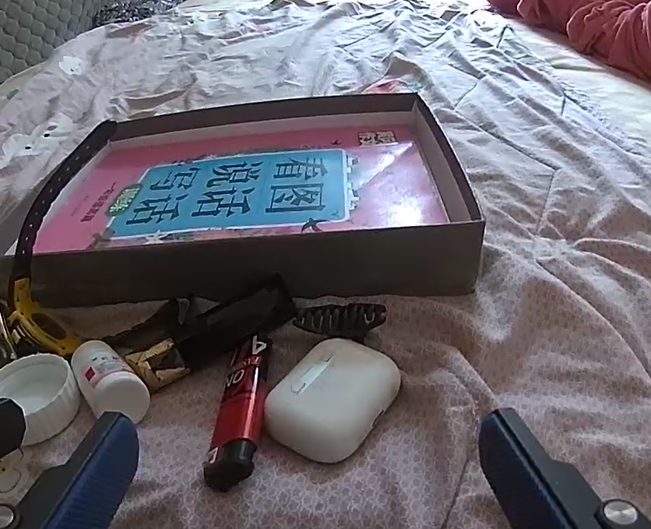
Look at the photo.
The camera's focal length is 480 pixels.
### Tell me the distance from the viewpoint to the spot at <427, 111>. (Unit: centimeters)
Around 37.2 centimeters.

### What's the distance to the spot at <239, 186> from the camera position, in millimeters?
Around 341 millimeters.

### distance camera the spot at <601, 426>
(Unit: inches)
Maybe 6.7 inches.

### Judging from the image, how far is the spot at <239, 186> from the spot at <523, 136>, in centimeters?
I get 26.1 centimeters.

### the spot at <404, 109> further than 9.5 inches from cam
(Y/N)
Y

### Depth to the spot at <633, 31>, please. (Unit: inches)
The spot at <633, 31> sits about 23.5 inches away.

